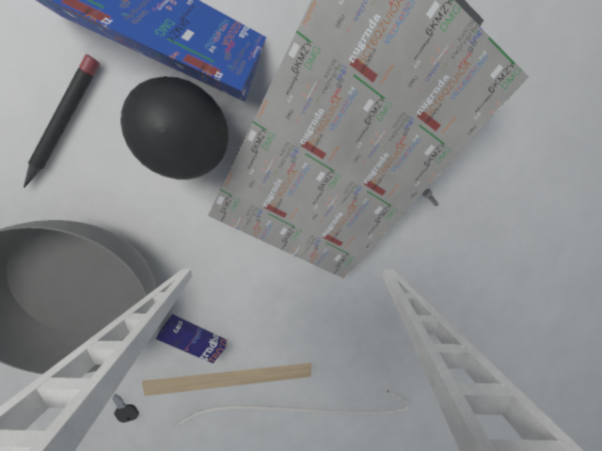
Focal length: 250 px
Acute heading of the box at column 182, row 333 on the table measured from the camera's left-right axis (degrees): 38
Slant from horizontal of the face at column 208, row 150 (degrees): 51
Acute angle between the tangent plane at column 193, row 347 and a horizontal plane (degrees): 0
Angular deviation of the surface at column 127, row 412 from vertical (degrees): 89
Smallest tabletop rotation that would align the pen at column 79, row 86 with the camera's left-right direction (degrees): 52
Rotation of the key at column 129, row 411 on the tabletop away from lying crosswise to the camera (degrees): 79
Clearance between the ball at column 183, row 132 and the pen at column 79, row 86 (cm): 4.6
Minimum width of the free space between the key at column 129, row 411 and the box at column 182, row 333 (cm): 10.1
